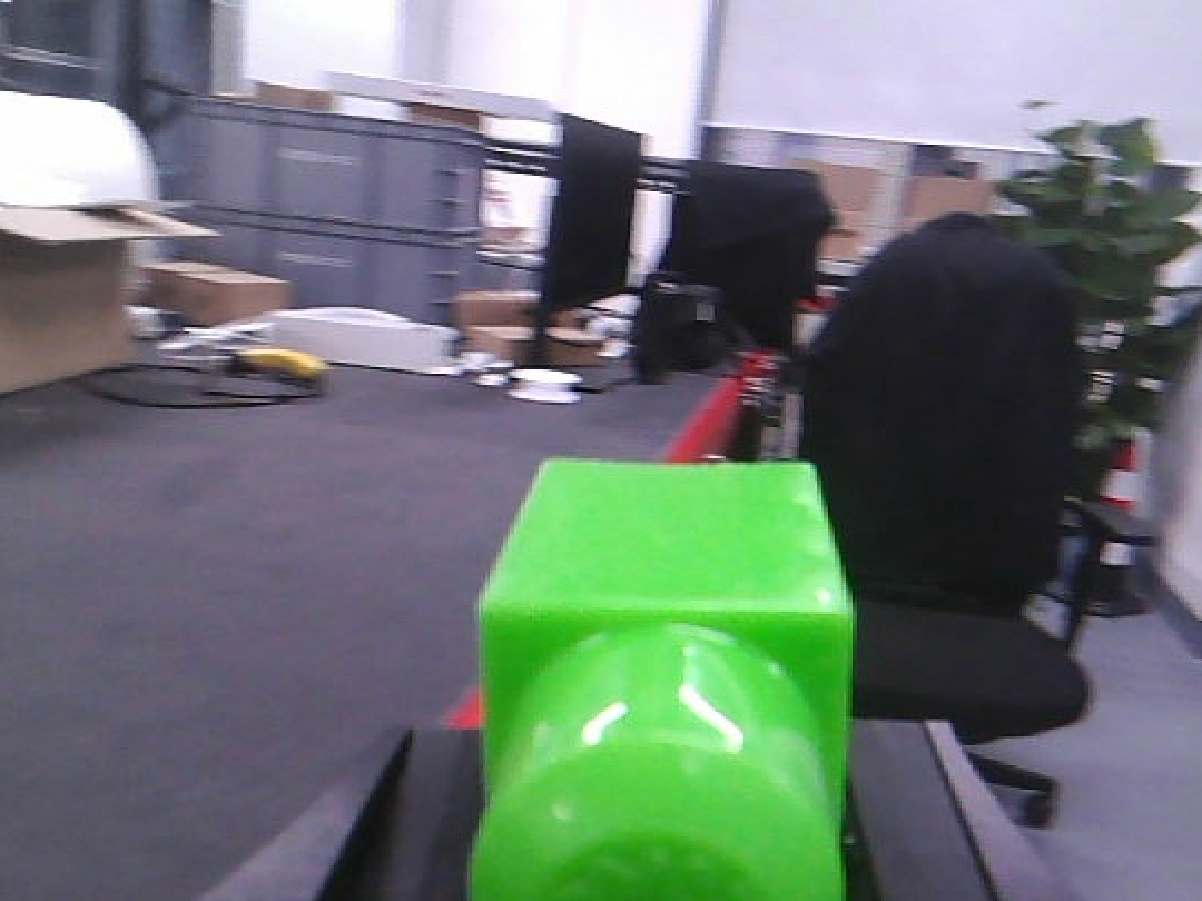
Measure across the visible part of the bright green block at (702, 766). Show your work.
Physical span ≈ 3.0 cm
Edge pixels: (485, 759), (847, 771)
Span in the image = √((847 − 485)² + (771 − 759)²) = 362 px
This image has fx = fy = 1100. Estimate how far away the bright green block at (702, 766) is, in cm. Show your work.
Depth = focal length × physical span ÷ span in the image = 1100 × 3.0 ÷ 362 = 9.1 cm
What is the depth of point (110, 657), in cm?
85.0
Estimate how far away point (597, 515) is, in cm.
11.4
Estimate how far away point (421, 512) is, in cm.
120.6
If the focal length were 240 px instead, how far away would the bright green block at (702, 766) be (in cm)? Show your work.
Depth = focal length × physical span ÷ span in the image = 240 × 3.0 ÷ 362 = 2.0 cm
